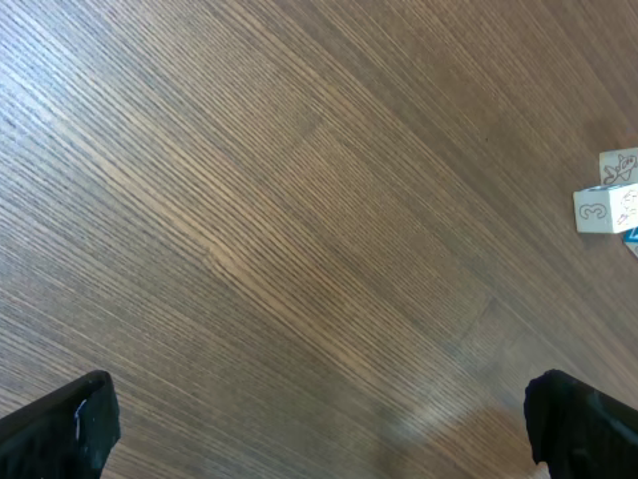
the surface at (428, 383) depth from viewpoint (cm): 27.3
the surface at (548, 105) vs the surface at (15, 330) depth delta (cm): 10.7
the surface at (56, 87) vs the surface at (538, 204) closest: surface at (56, 87)
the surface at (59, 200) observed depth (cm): 19.8
